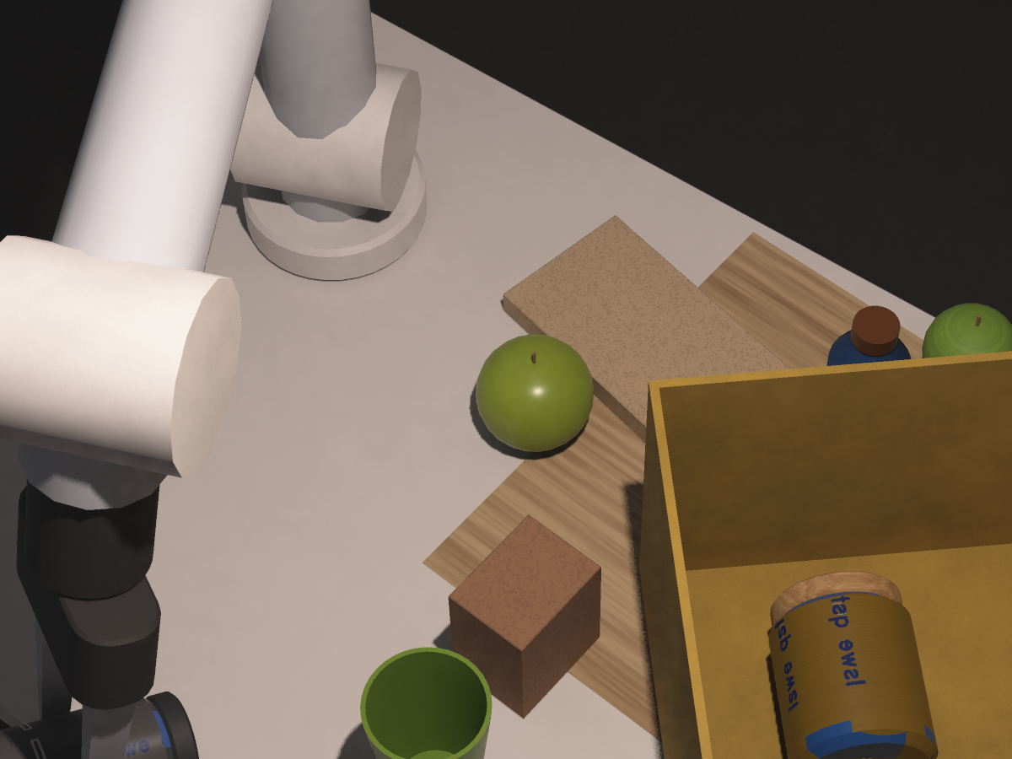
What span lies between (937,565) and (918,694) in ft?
0.50

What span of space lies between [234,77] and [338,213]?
1.512 ft

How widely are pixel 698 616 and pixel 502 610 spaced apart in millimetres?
159

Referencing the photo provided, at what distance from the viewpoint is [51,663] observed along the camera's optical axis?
54.87 inches

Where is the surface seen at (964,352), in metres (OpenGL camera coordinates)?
(0.305, 0.018, -1.613)

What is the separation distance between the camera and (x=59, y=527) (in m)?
1.23

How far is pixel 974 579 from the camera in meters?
1.57

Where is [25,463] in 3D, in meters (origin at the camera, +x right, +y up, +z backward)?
(-0.240, -0.042, -1.212)

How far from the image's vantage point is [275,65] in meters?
1.59

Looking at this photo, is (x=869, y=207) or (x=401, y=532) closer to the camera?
(x=401, y=532)

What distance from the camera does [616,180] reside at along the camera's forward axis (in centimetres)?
177.2

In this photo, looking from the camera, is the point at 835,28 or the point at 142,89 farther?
the point at 835,28

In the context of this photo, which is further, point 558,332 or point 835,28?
point 835,28

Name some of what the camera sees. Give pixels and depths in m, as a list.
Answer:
- box (527, 614): 1.466 m

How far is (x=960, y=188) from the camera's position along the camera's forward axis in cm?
280.6

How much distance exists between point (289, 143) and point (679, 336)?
297mm

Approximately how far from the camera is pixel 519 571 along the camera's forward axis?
148.3 cm

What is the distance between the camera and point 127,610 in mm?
1263
